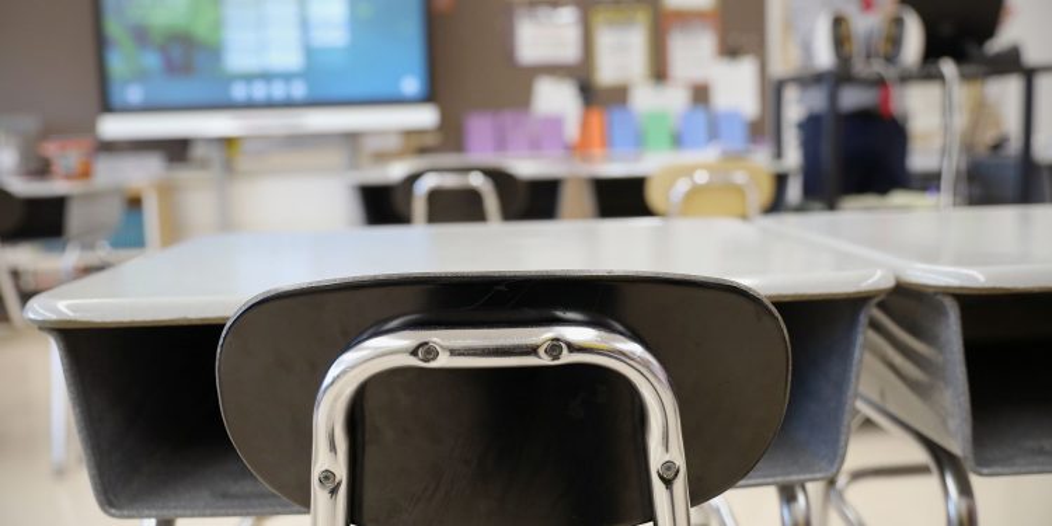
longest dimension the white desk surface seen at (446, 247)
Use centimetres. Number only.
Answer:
60.0
